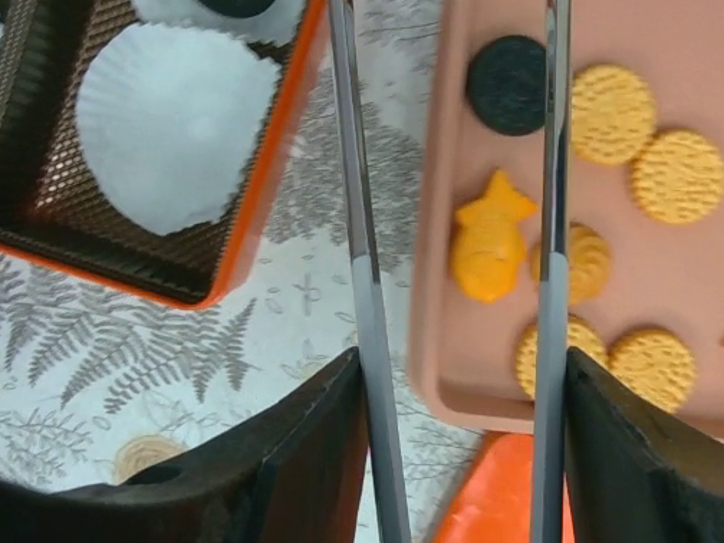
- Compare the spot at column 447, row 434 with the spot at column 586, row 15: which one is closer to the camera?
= spot at column 586, row 15
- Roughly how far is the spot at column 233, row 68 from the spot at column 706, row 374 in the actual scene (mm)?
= 287
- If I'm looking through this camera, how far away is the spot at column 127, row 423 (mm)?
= 340
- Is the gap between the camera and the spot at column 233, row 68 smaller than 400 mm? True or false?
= True.
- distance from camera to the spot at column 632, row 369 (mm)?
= 301
